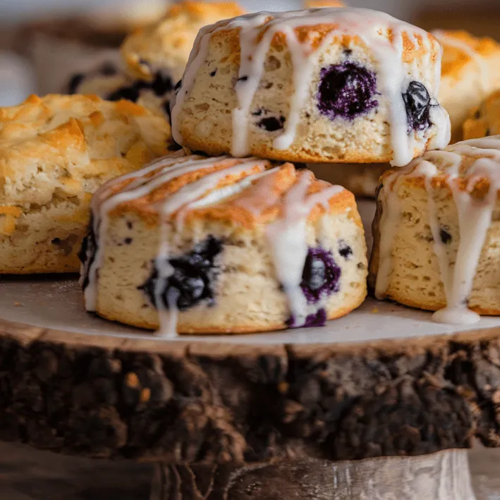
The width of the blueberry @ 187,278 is 14 millimeters.
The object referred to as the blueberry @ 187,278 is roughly 21 millimeters long.
